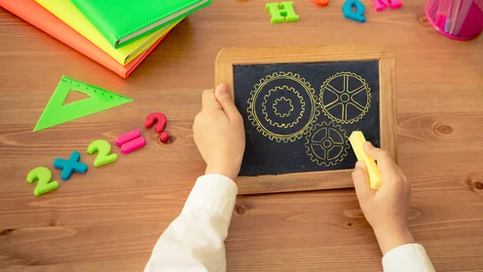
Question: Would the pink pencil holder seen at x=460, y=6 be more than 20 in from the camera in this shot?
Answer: Yep.

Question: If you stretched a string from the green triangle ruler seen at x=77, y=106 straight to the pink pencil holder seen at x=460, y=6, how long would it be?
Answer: 45.7 cm.

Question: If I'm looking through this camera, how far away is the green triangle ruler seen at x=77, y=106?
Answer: 85.5 cm.

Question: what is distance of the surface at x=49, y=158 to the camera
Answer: 81.9 cm.

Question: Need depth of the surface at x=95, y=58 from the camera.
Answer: 87.4 cm.

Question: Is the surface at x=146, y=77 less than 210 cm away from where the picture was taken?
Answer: Yep.

